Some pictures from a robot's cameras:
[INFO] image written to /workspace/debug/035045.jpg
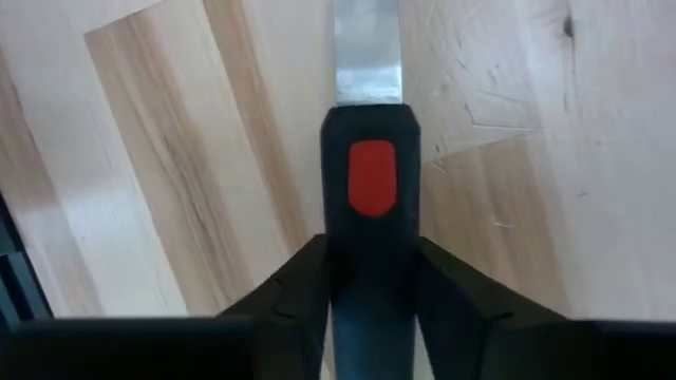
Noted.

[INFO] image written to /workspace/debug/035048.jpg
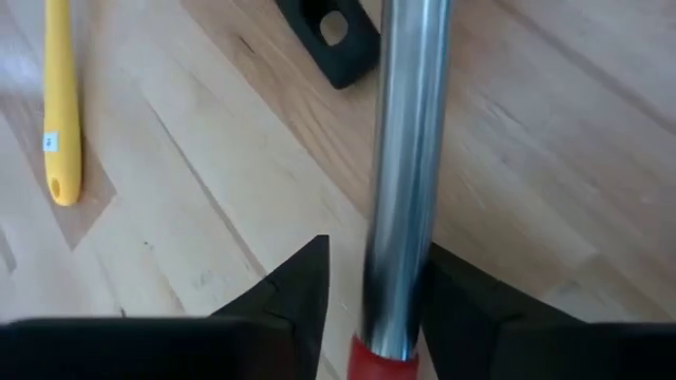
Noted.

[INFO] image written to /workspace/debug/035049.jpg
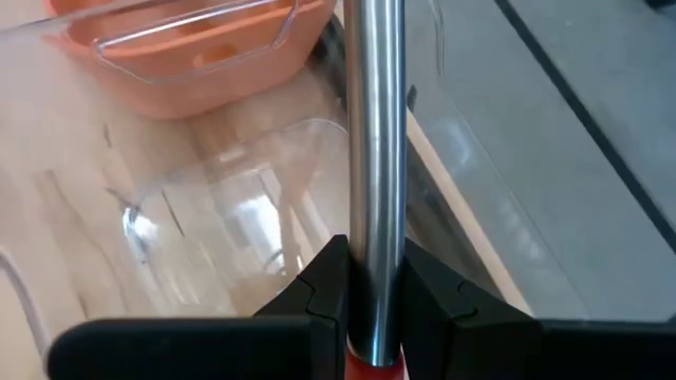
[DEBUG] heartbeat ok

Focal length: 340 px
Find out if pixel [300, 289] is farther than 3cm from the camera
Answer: yes
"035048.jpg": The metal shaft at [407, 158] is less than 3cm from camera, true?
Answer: no
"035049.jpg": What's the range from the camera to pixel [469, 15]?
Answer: 155.7cm
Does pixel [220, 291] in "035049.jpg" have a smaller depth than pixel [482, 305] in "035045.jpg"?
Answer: no
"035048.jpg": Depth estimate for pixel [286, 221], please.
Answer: 12.7cm
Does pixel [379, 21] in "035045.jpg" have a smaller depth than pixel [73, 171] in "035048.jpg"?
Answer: yes
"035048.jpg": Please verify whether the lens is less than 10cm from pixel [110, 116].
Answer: no
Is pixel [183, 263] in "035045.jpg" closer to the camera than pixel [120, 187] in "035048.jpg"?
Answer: yes
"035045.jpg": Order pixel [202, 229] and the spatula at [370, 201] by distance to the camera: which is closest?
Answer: the spatula at [370, 201]
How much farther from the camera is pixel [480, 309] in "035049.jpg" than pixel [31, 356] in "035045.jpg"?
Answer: 2.7cm
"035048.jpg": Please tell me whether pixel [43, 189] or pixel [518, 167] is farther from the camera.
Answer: pixel [43, 189]
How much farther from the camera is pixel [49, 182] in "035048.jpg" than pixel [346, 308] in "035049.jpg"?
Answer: 9.3cm
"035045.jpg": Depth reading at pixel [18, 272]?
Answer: 13.1cm
